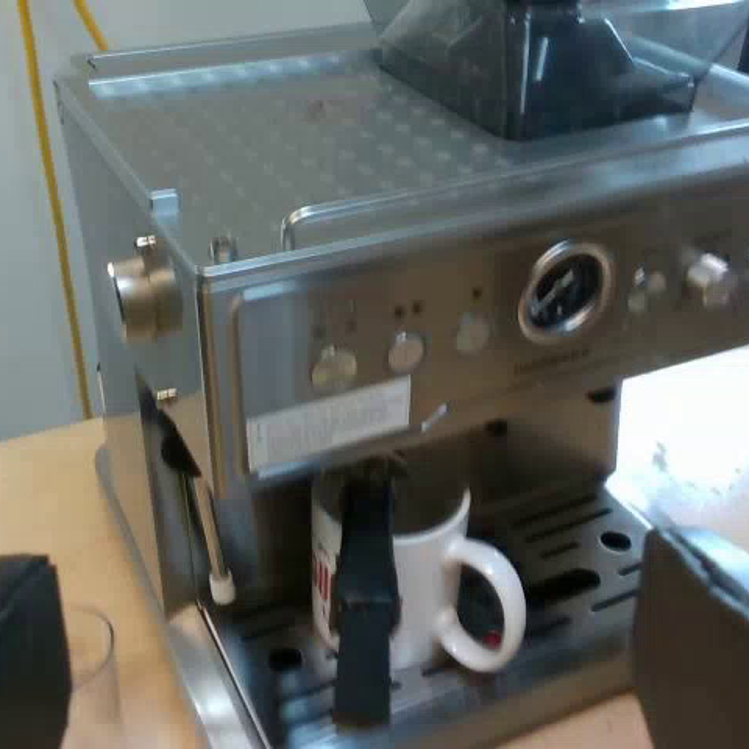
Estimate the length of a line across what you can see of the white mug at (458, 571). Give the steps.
Real size ≈ 8.7 cm
Edge pixels: (457, 660), (460, 499)
Size in pixels = sqrt((460 - 457)^2 + (660 - 499)^2) = 161 px
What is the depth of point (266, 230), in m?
0.34
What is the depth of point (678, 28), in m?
0.41
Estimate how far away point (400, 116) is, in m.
0.44
